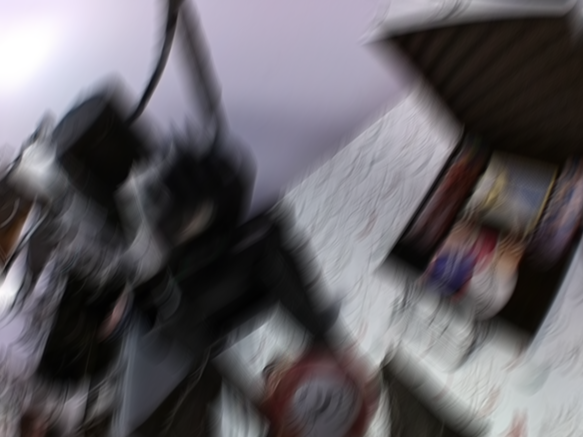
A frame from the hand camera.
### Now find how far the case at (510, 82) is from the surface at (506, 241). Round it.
My estimate is 16 cm.

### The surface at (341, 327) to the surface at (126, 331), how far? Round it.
Roughly 76 cm.

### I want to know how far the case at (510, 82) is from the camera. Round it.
Somewhere near 22 cm.

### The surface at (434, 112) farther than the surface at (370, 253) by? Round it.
About 7 cm further away.

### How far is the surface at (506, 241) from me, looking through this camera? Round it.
I'd estimate 27 cm.

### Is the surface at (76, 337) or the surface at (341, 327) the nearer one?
I'd say the surface at (341, 327).

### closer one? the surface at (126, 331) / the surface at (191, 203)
The surface at (191, 203), I think.

